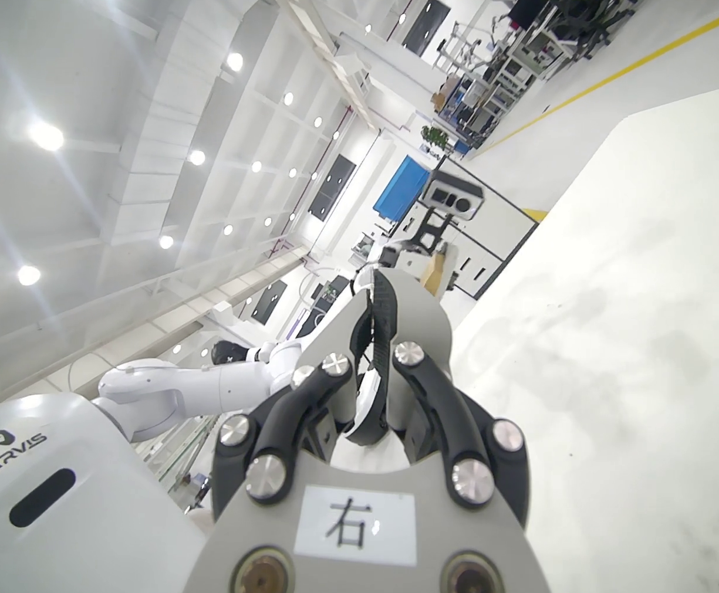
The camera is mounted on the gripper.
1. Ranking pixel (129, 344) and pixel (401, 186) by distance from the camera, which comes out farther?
Pixel (129, 344)
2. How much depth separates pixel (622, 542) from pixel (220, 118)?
Approx. 325 cm
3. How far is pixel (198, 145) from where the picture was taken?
Approx. 344 cm
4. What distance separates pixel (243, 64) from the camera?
Approx. 322 cm
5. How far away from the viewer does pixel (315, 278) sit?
Approx. 639 cm
